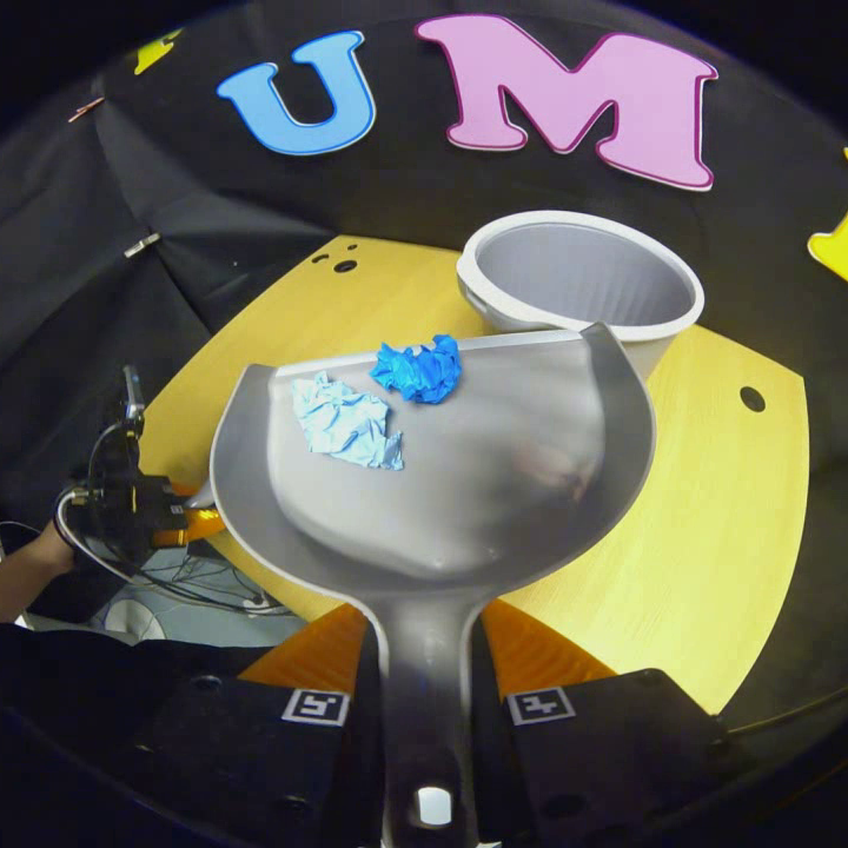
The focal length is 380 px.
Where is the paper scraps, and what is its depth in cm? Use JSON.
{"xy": [417, 368], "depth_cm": 19.0}
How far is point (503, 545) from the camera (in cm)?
15.6
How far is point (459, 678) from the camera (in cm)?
8.4
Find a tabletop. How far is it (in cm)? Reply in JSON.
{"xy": [724, 495], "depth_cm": 33.8}
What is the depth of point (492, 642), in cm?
9.9
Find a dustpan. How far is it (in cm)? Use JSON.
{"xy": [441, 495], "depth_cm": 17.4}
